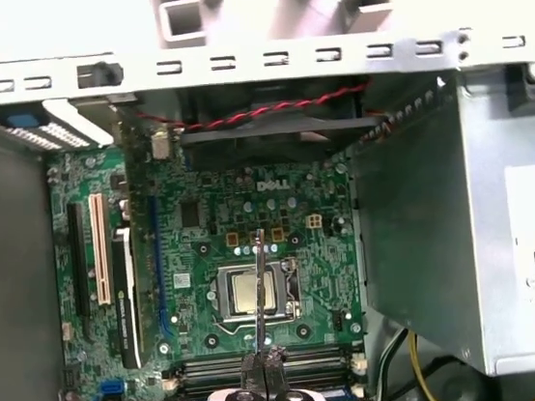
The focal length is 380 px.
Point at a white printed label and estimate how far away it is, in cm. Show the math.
Pixel: (527, 181)
Edges: (526, 166), (526, 296)
Size in pixels = 296 - 166 = 130 px
Actual size ≈ 6.0 cm
Depth = focal length * actual size / size in pixels = 380 * 6.0 / 130 = 17.5 cm
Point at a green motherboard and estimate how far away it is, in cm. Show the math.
Pixel: (188, 224)
Edges: (59, 288), (355, 260)
Size in pixels = sqrt((355 - 59)^2 + (288 - 260)^2) = 297 px
Actual size ≈ 24.1 cm
Depth = focal length * actual size / size in pixels = 380 * 24.1 / 297 = 30.8 cm
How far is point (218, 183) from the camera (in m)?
0.313
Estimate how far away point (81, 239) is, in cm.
30.2
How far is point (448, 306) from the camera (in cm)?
20.0
